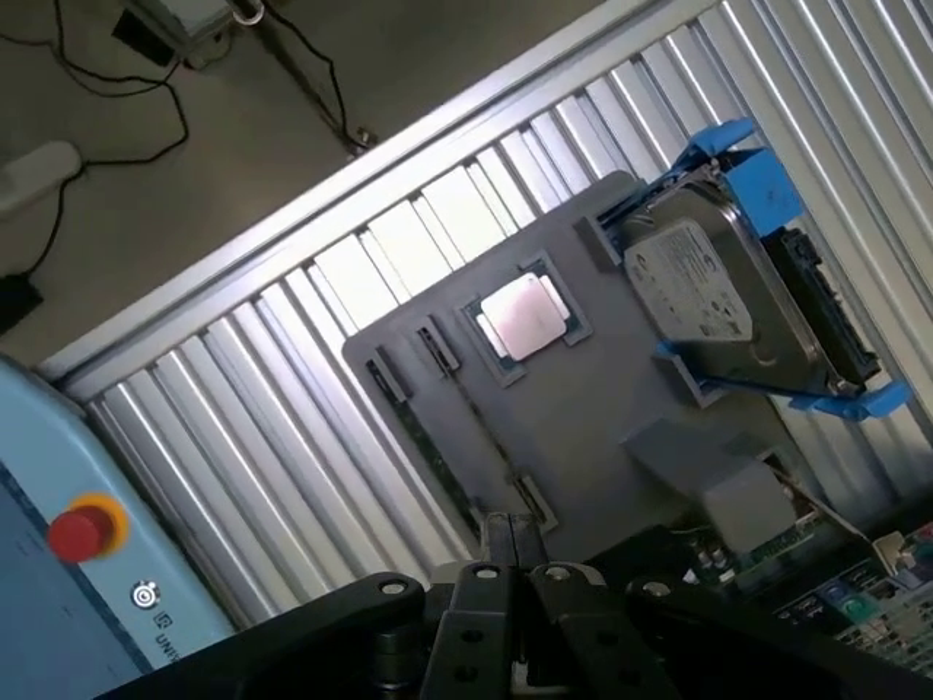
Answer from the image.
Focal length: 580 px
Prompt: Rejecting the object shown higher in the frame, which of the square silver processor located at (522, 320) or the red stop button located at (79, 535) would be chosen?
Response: the red stop button

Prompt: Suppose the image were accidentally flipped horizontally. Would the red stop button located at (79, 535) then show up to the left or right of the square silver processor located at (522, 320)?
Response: right

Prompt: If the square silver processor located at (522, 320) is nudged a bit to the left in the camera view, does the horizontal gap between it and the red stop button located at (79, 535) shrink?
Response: yes

